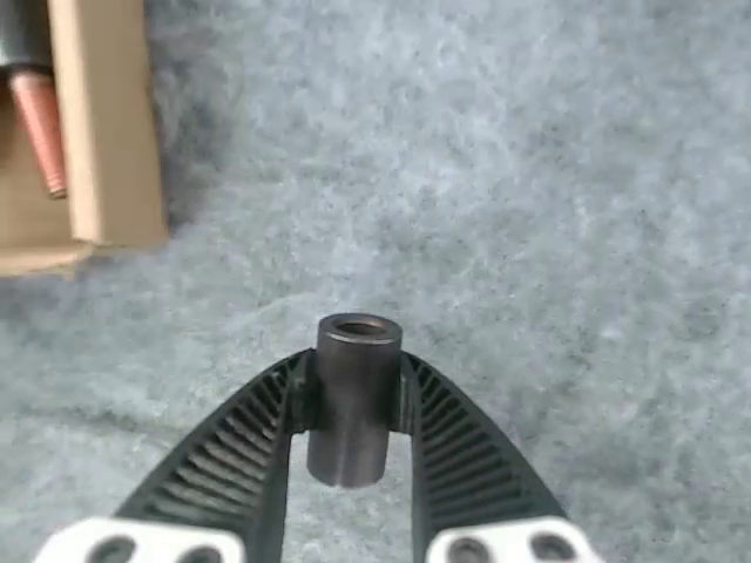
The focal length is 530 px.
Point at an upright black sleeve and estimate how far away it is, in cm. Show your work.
Location: (353, 399)
Edges: (348, 487), (361, 313)
Size in the image = √((361 - 348)² + (487 - 313)²) = 174 px
Real size ≈ 4.0 cm
Depth = focal length × real size / size in the image = 530 × 4.0 / 174 = 12.2 cm
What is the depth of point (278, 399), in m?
0.110
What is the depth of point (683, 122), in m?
0.149
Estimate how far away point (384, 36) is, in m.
0.151
